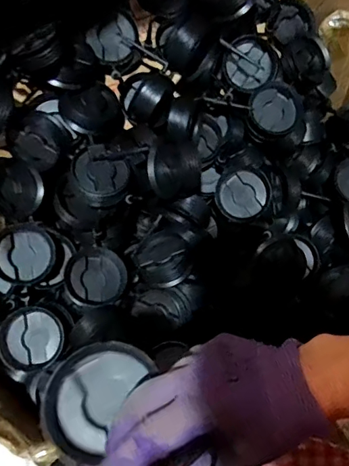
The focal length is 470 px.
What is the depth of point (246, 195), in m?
0.65
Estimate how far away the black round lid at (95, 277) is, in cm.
61.0
